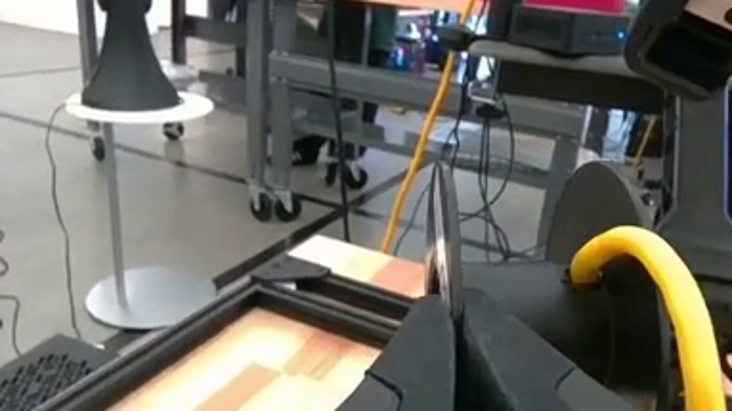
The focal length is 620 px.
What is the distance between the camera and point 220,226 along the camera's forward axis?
101.89 inches

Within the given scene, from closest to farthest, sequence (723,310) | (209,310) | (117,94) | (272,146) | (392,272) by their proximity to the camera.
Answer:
(723,310)
(209,310)
(392,272)
(117,94)
(272,146)

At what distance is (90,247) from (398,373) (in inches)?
96.98

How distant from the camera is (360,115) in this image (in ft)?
8.877

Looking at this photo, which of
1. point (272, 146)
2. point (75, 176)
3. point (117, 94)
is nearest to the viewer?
point (117, 94)

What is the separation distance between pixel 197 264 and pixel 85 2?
161.4 cm

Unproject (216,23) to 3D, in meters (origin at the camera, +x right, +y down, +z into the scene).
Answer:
(-0.798, -0.974, 3.378)

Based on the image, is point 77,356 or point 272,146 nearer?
point 77,356

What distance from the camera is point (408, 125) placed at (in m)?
2.840

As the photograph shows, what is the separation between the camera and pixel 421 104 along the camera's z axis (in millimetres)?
2165

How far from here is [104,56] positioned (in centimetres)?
171.1

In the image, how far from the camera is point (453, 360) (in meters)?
0.081

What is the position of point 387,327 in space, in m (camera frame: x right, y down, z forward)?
(0.020, 0.112, 0.564)

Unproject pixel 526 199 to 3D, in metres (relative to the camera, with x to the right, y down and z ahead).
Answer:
(0.683, -0.023, 2.606)

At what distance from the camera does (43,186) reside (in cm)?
282.7

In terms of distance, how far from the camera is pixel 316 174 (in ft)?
10.162

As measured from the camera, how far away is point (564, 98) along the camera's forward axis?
812mm

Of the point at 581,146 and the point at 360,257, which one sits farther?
the point at 581,146

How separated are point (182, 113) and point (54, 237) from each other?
0.974m

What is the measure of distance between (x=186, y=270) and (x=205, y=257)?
0.131 metres

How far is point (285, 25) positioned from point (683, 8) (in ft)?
7.731

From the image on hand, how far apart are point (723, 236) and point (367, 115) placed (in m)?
2.419

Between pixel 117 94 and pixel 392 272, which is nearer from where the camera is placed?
pixel 392 272
